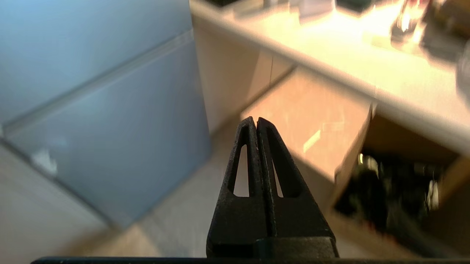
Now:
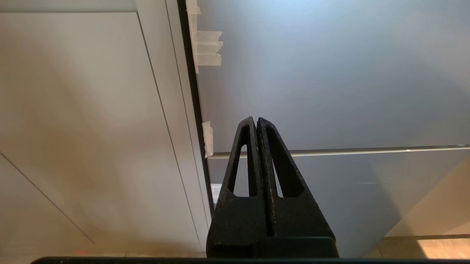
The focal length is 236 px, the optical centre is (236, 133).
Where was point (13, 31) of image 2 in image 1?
out of view
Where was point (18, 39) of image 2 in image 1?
out of view
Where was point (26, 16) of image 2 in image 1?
out of view
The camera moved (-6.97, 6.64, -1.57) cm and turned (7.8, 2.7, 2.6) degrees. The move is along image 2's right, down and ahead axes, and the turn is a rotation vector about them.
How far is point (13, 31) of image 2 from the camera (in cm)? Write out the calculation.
Same point in image 1: out of view, so can't triangulate
Estimated depth ≈ 41.3 cm
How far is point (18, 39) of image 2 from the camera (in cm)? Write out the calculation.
Same point in image 1: out of view, so can't triangulate
Estimated depth ≈ 42.2 cm
